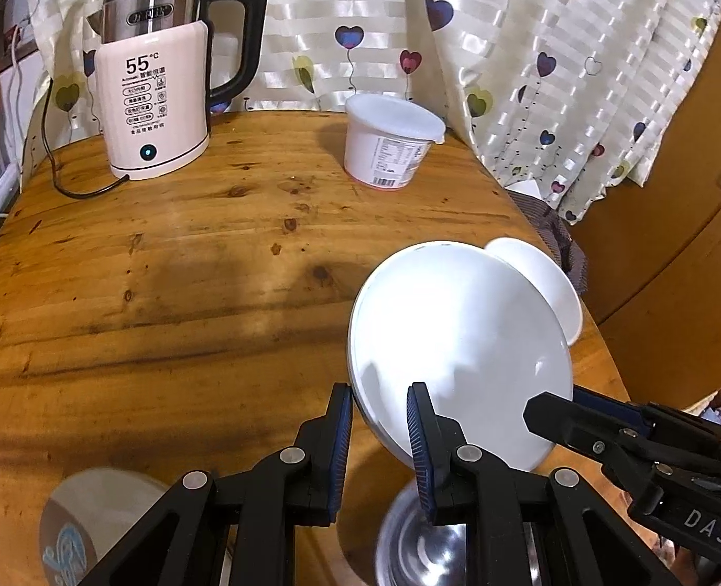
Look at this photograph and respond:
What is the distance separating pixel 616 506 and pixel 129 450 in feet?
1.42

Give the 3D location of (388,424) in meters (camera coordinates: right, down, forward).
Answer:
(0.011, 0.054, 0.124)

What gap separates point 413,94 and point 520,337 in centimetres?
55.3

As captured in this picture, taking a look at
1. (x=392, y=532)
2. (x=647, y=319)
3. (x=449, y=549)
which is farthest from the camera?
(x=647, y=319)

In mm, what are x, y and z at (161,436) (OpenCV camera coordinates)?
(-135, 93, 170)

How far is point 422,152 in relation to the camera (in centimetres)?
33.7

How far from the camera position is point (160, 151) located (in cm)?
29.1

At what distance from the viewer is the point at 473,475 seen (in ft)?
0.22

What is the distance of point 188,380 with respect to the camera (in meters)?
0.20

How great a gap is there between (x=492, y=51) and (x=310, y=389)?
0.54 metres

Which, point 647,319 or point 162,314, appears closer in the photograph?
point 162,314

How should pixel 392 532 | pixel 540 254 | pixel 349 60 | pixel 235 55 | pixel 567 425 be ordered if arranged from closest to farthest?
pixel 567 425 < pixel 392 532 < pixel 540 254 < pixel 235 55 < pixel 349 60

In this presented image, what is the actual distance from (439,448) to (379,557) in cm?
10.9

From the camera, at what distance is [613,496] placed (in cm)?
19.8

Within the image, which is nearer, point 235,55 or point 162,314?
point 162,314

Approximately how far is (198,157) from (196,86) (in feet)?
0.32

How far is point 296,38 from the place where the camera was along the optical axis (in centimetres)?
38.0

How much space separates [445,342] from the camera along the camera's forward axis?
0.533 ft

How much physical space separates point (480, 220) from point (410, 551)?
0.37 m

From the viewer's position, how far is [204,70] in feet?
0.90

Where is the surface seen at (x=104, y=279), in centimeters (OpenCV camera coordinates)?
(-23.2, -1.6, 22.2)

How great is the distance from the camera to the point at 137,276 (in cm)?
23.3
